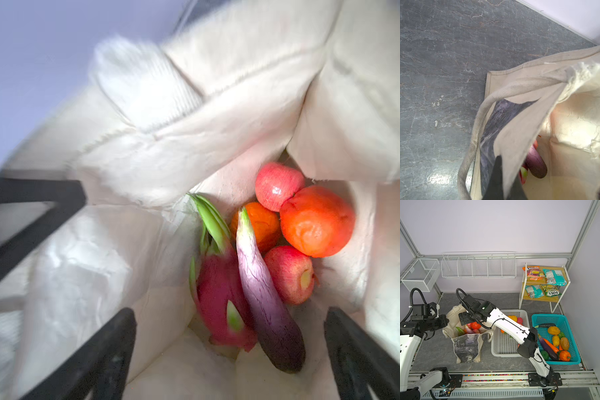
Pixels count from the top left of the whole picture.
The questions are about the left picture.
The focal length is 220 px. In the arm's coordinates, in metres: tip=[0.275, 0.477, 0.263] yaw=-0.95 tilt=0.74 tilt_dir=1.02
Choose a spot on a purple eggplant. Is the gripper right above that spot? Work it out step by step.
Purple eggplant: pixel (267, 304)
Going straight down, the gripper lands at: (278, 270)
Gap right in the picture ≈ -0.011 m
Gap up in the picture ≈ -0.030 m
Picture right, in the arm's axes = (cos(yaw), sin(yaw)) = (cos(-0.95), sin(-0.95)) = (0.582, -0.813)
Picture up, in the arm's axes = (-sin(yaw), cos(yaw)) = (0.813, 0.582)
Move = gap right · picture right + gap up · picture up = -0.011 · (0.582, -0.813) + (-0.030) · (0.813, 0.582) = (-0.031, -0.009) m
New position = tip + move = (0.275, 0.477) + (-0.031, -0.009) = (0.244, 0.468) m
Length of the move = √((-0.031)² + (-0.009)²) = 0.032 m
Lined up (within 0.02 m)? 0.032 ≥ 0.02, so no
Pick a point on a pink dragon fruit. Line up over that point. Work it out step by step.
Pink dragon fruit: pixel (218, 287)
Going straight down, the gripper lands at: (278, 270)
Gap right in the picture ≈ -0.066 m
Gap up in the picture ≈ -0.019 m
Picture right, in the arm's axes = (cos(yaw), sin(yaw)) = (cos(-0.95), sin(-0.95)) = (0.582, -0.813)
Picture up, in the arm's axes = (-sin(yaw), cos(yaw)) = (0.813, 0.582)
Move = gap right · picture right + gap up · picture up = -0.066 · (0.582, -0.813) + (-0.019) · (0.813, 0.582) = (-0.054, 0.043) m
New position = tip + move = (0.275, 0.477) + (-0.054, 0.043) = (0.221, 0.520) m
Length of the move = √((-0.054)² + 0.043²) = 0.069 m
Lined up to begin with (within 0.02 m)? 0.069 ≥ 0.02, so no
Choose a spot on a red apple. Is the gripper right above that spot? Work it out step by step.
Red apple: pixel (278, 185)
Going straight down, the gripper lands at: (278, 270)
Gap right in the picture ≈ 0.005 m
Gap up in the picture ≈ 0.090 m
Picture right, in the arm's axes = (cos(yaw), sin(yaw)) = (cos(-0.95), sin(-0.95)) = (0.582, -0.813)
Picture up, in the arm's axes = (-sin(yaw), cos(yaw)) = (0.813, 0.582)
Move = gap right · picture right + gap up · picture up = 0.005 · (0.582, -0.813) + 0.090 · (0.813, 0.582) = (0.076, 0.048) m
New position = tip + move = (0.275, 0.477) + (0.076, 0.048) = (0.351, 0.525) m
Length of the move = √(0.076² + 0.048²) = 0.090 m
Lined up (within 0.02 m)? 0.090 ≥ 0.02, so no
